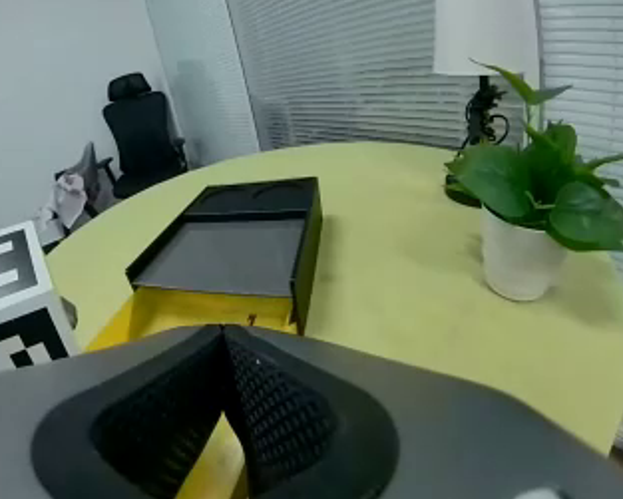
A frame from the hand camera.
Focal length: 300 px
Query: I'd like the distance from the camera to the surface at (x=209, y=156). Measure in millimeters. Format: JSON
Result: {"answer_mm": 1836}
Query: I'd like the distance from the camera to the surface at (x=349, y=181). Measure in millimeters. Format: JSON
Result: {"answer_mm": 630}
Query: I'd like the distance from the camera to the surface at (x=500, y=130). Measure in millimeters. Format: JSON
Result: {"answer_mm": 635}
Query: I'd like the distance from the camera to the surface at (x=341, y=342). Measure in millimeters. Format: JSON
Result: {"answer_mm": 320}
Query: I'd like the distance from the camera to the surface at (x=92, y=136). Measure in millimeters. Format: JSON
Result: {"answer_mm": 1763}
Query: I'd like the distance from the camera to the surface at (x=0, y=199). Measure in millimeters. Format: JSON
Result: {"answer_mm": 1469}
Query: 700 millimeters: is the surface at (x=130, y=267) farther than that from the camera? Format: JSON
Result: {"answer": false}
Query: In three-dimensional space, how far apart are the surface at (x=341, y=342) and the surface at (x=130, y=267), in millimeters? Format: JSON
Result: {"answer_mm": 250}
